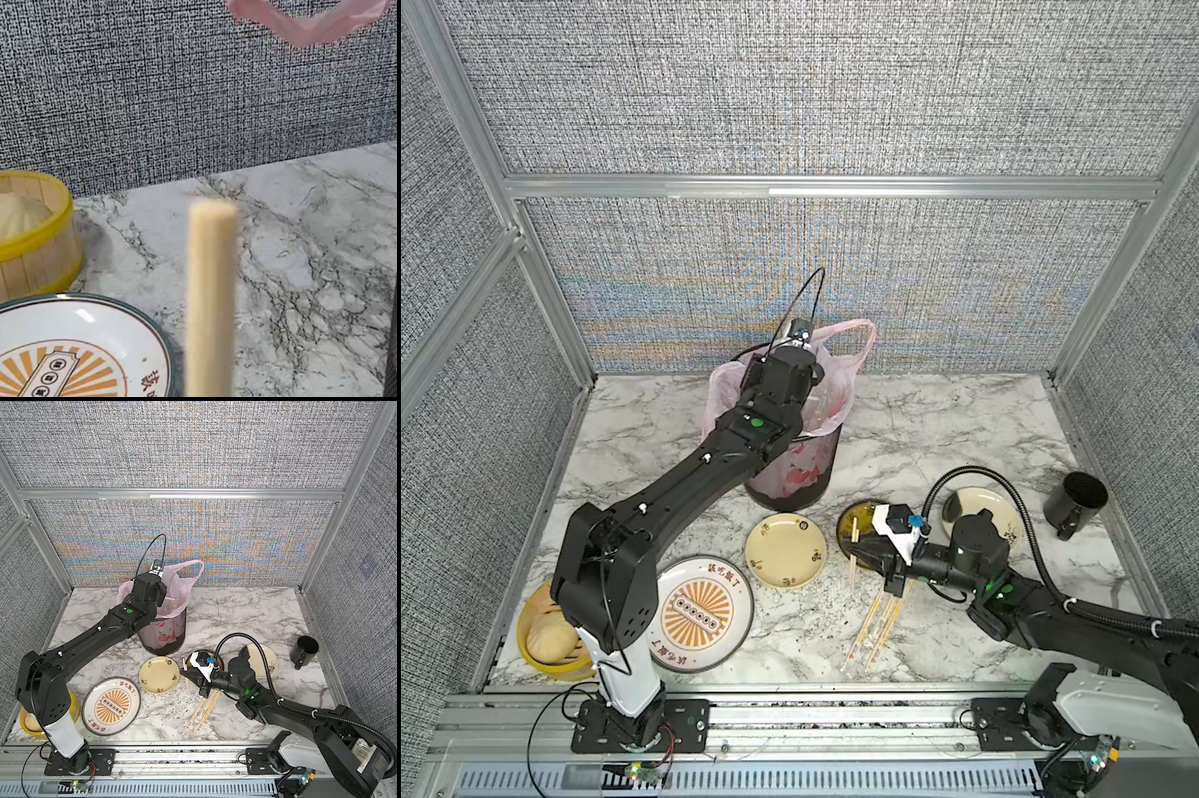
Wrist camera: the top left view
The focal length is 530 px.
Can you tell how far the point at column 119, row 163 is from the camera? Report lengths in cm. The estimated depth of the point at column 119, row 163 from the camera is 74.2 centimetres.
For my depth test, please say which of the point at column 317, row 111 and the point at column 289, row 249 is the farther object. Between the point at column 289, row 249 and the point at column 317, row 111, the one that lies farther from the camera is the point at column 317, row 111.
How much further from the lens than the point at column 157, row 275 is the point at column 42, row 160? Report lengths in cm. Behind the point at column 157, row 275, at a greater camera distance, sits the point at column 42, row 160, by 19.1 centimetres.
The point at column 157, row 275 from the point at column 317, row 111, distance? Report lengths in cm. The vector from the point at column 157, row 275 to the point at column 317, row 111 has a length of 40.5 centimetres.
